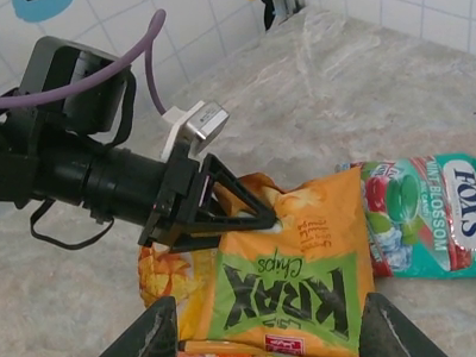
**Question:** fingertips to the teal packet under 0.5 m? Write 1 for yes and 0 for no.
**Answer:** 1

